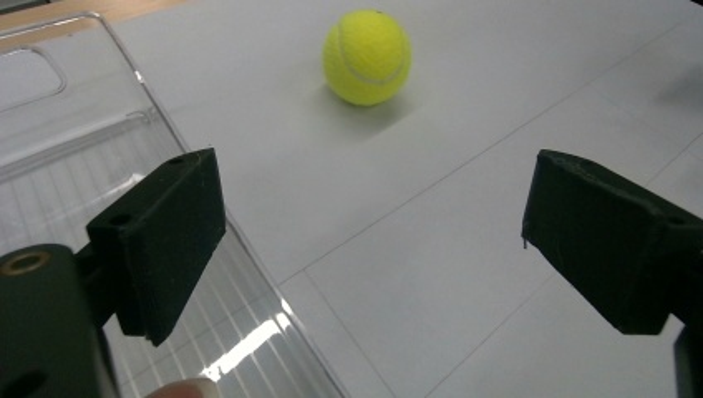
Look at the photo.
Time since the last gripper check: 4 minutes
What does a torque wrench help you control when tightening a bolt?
How much turning force is applied
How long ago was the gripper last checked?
The gripper was last checked 4 minutes ago.
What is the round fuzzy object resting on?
It is resting on a white surface with thin lines on it.
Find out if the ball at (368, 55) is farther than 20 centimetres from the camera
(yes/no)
yes
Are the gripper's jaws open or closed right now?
Open, spread wide apart
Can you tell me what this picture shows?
A gripper with two dark jaws hangs over a white surface, with a yellow tennis ball ahead and a clear plastic tray on the left.
